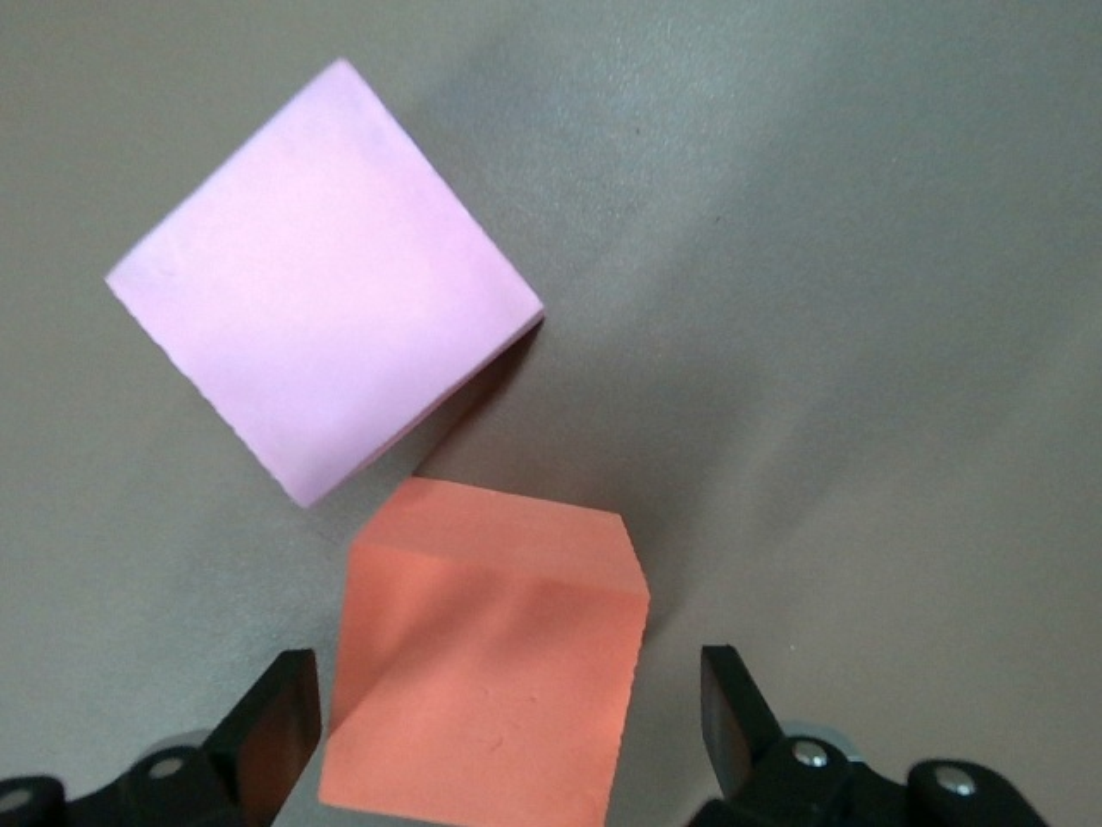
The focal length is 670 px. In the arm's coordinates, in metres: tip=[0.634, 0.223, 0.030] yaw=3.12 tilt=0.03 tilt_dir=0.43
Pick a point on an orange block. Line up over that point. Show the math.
Orange block: at (484, 662)
Where the gripper would land: (511, 658)
Offset right in the picture ≈ -0.002 m
Offset up in the picture ≈ 0.014 m
Picture right, in the arm's axes = (cos(yaw), sin(yaw)) = (cos(3.12), sin(3.12)) = (-1.000, 0.022)
Picture up, in the arm's axes = (-sin(yaw), cos(yaw)) = (-0.022, -1.000)
Move = offset right × picture right + offset up × picture up = -0.002 × (-1.000, 0.022) + 0.014 × (-0.022, -1.000) = (0.002, -0.014) m
Goal = tip + move = (0.634, 0.223) + (0.002, -0.014) = (0.636, 0.209) m
Distance to move = √(0.002² + (-0.014)²) = 0.014 m
Already lined up (within 0.02 m)? 0.014 < 0.02, so yes
